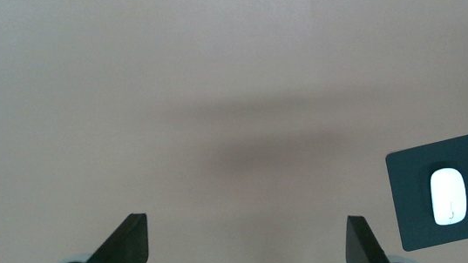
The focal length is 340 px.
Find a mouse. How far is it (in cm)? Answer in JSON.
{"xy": [450, 197], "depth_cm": 60.3}
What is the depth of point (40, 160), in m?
0.62
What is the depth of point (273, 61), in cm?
57.0
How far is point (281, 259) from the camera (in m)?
0.65
